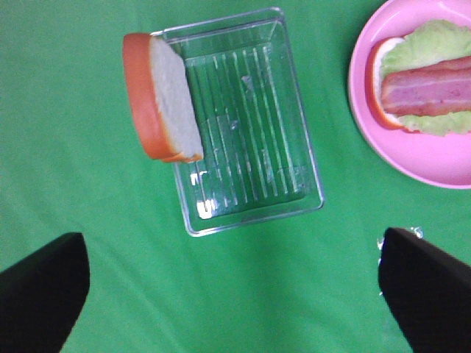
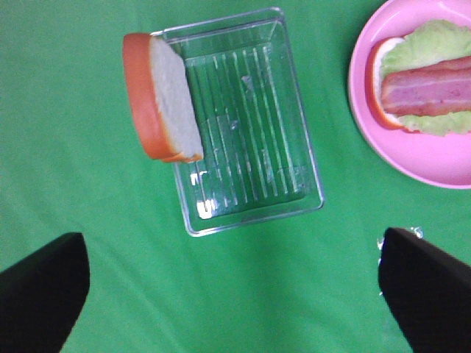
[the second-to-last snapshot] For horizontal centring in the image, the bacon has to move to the left.
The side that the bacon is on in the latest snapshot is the right.
